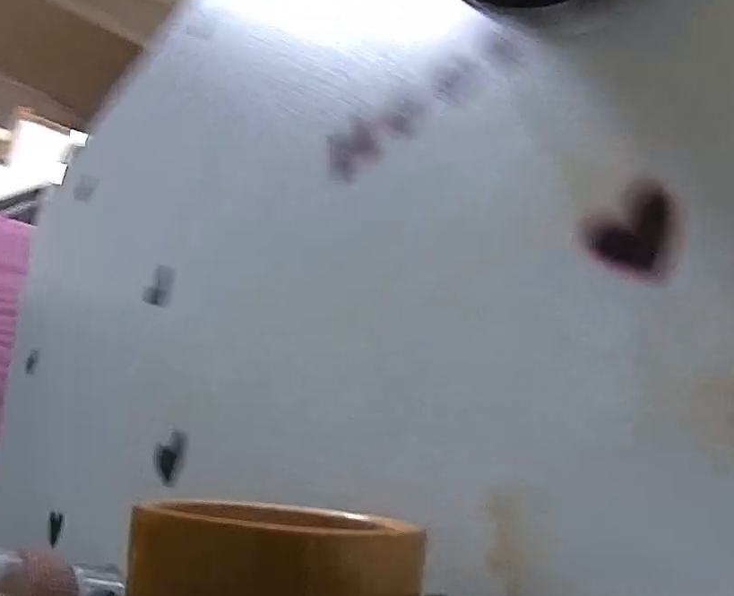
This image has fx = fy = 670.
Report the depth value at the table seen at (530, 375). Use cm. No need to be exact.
16
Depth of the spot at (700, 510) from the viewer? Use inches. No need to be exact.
5
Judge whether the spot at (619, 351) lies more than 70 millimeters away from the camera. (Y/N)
Y.
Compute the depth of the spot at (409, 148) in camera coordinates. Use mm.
229
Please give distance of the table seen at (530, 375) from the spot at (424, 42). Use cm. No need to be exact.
15
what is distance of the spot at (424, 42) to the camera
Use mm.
246
